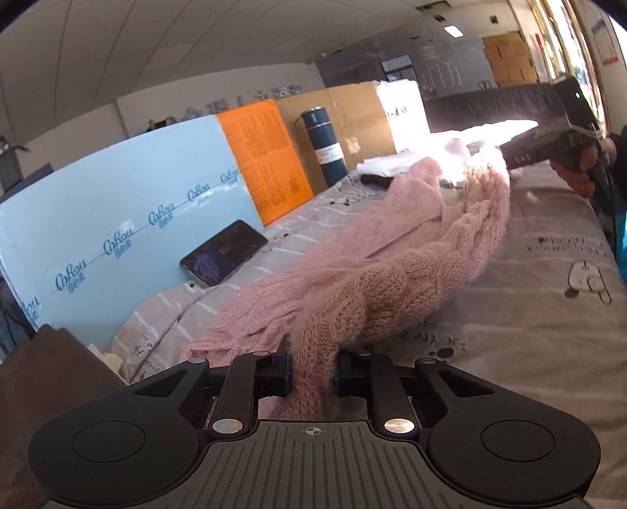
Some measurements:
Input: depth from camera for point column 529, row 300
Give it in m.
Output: In camera coordinates, point column 529, row 300 has a depth of 0.170m.
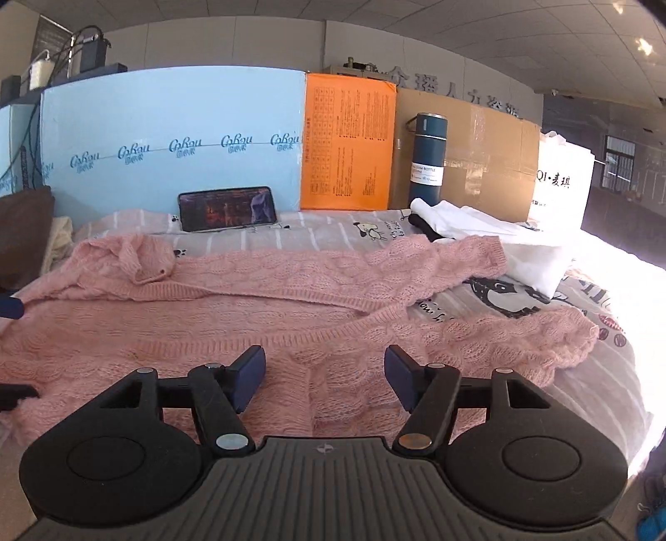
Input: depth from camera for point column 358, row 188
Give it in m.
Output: In camera coordinates, point column 358, row 188 has a depth of 0.626m.
